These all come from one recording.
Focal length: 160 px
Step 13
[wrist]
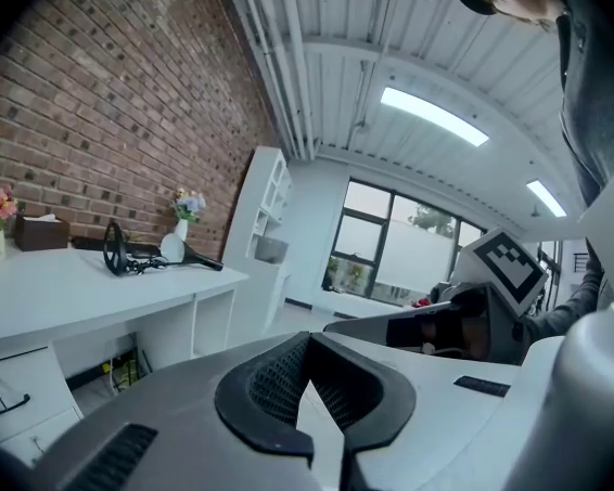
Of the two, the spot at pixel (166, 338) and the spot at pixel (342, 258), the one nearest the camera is the spot at pixel (166, 338).
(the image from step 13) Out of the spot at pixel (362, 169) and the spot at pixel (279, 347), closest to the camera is the spot at pixel (279, 347).
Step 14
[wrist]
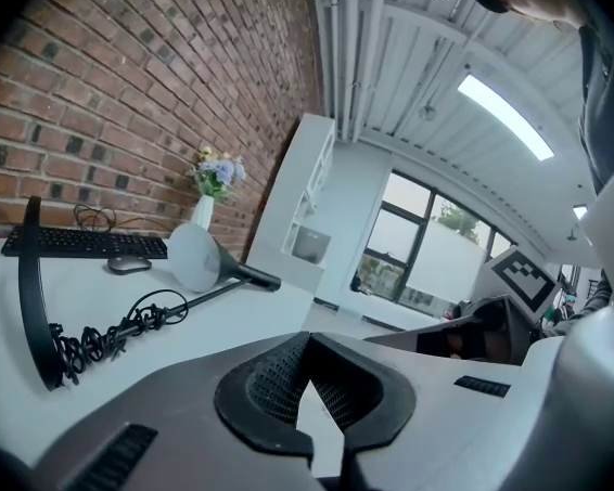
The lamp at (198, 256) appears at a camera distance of 0.30 m.
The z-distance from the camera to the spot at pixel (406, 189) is 2.49 m.
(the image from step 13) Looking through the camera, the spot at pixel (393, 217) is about 2.94 m away.
